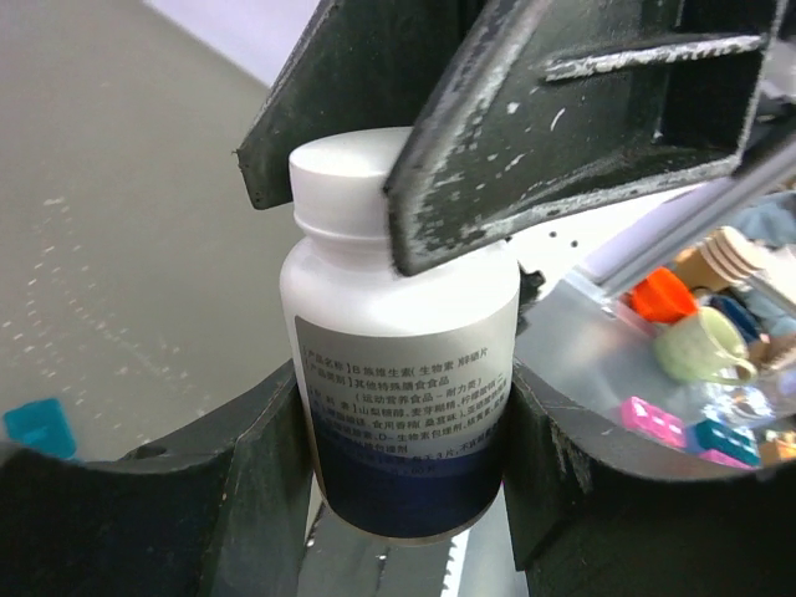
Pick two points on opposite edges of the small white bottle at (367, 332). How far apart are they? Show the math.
Physical size ~ 4.5 cm
Edge pixels: (288, 326), (512, 344)
Size in the image = sqrt((512 - 288)**2 + (344 - 326)**2) = 225 px
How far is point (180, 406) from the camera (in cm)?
36.3
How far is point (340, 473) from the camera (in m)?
0.11
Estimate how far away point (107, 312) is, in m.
0.37
